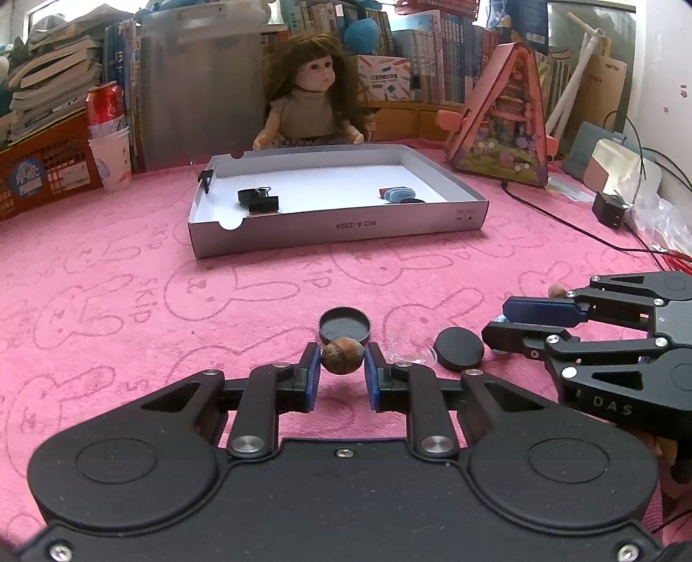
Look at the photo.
> Does the blue clip near (398, 193) sit beyond the 20 cm mark from the camera? Answer yes or no.
Yes
> the red can near (104, 106) further than 77 cm from cam
Answer yes or no.
No
> From the camera, how far is the doll near (309, 95)? Round it.
Roughly 47 cm
> Given the shallow grey cardboard tray near (337, 227) and the pink triangular toy house near (504, 126), return the one closer to the camera.
The shallow grey cardboard tray
> Using depth, how far is the red can near (104, 106) from the brown nut near (342, 356)? Round it.
Roughly 51 cm
